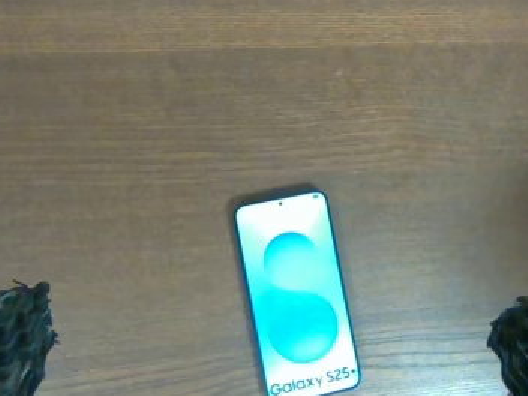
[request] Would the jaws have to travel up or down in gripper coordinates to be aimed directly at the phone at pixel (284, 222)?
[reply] down
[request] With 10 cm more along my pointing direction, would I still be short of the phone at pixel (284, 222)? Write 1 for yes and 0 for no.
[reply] 1
